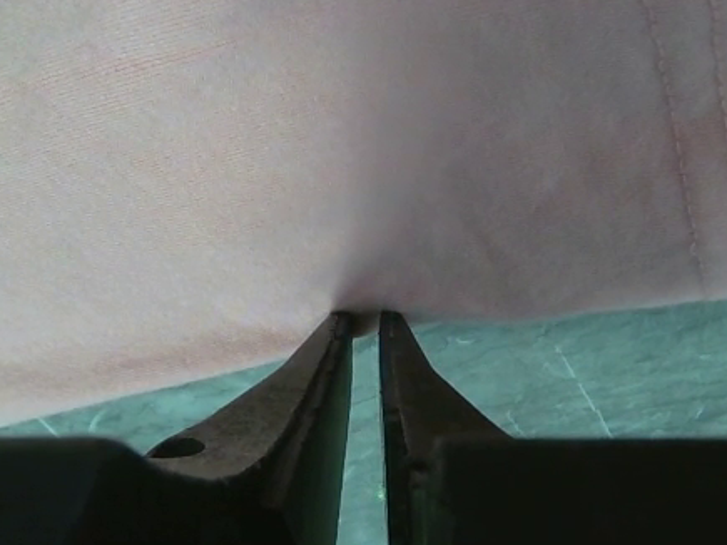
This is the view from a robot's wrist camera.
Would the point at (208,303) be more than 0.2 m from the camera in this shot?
No
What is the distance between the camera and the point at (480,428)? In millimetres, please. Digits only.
83
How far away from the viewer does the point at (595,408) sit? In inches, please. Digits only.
7.1
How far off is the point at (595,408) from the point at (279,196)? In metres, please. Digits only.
0.112
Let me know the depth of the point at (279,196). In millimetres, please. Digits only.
120
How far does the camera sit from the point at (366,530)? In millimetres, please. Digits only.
269
